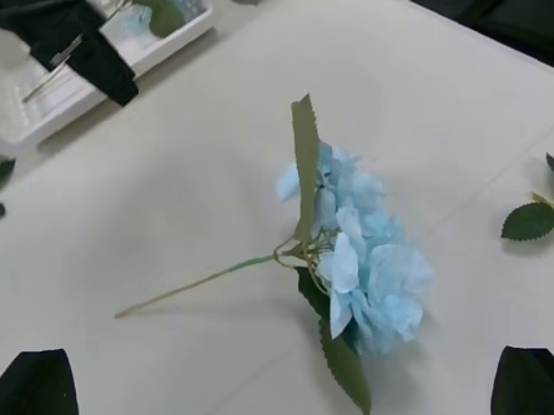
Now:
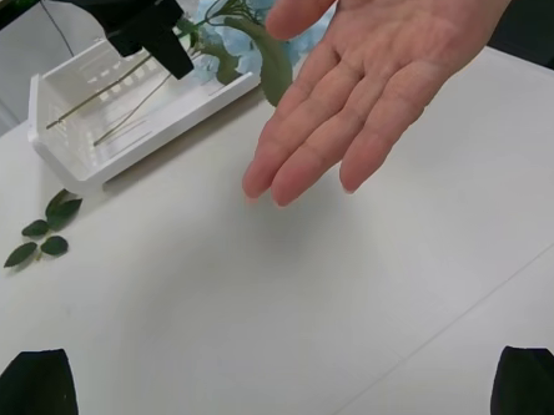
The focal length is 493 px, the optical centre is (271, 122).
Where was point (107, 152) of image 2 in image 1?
[39, 110]
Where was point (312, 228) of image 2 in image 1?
[253, 188]
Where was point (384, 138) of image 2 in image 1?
moved
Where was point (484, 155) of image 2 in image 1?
[413, 115]
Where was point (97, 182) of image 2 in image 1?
[31, 143]
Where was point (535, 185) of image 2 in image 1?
[457, 144]
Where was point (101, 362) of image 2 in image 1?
[53, 325]
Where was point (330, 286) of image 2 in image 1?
[271, 243]
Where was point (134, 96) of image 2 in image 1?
hidden
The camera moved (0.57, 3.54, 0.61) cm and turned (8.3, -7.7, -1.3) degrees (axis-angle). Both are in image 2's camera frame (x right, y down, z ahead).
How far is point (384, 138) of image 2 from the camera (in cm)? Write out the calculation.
Match in image 1: it moved, so can't triangulate
Estimated depth ≈ 22.7 cm
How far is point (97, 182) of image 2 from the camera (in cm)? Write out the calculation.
Match in image 1: (31, 143)
Lens distortion: small
With the camera's turn undone = (31, 143) rotated by (-8.3, 7.7, 1.3) degrees = (104, 208)
Shift in y = 208 - 182 = 26 px
Pixels from centre = 208 - 122 = 86 px
Depth = (focal length × move down - pixels from centre × move ahead) / shift = (493 × 3.54 - 86 × 0.61) / 26 = (1745.22 - 52.46) / 26 = 1692.76 / 26 = 65.1 cm
